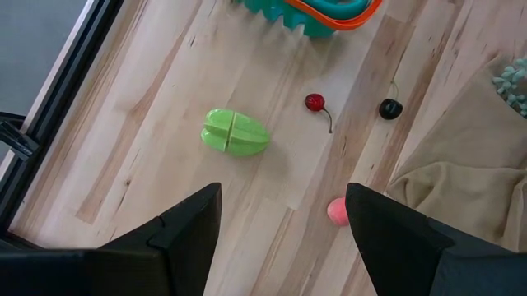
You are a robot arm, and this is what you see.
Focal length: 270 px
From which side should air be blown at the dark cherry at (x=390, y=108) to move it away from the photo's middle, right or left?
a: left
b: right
a

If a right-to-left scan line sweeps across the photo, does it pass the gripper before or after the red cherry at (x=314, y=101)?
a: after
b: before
a

